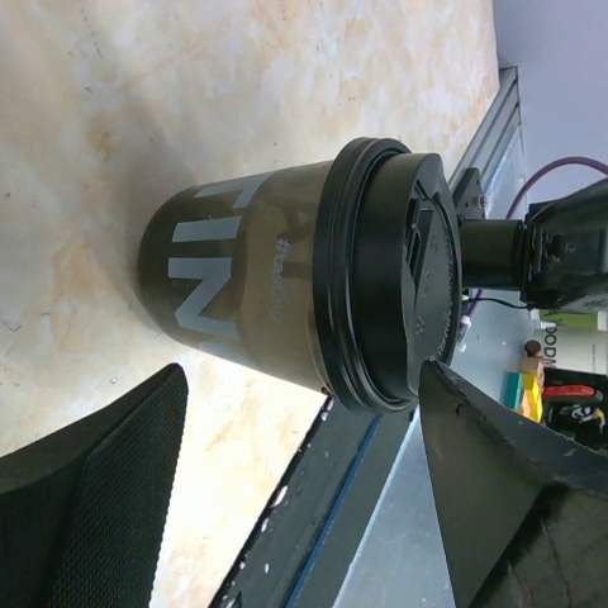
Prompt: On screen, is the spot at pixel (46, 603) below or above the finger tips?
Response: Below.

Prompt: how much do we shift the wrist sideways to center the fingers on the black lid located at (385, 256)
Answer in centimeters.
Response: Right: 2.2 cm.

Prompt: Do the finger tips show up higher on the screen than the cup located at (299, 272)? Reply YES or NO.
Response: NO.

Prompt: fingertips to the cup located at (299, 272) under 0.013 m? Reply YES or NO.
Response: NO.

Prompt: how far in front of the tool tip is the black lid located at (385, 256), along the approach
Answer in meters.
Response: 0.022 m.

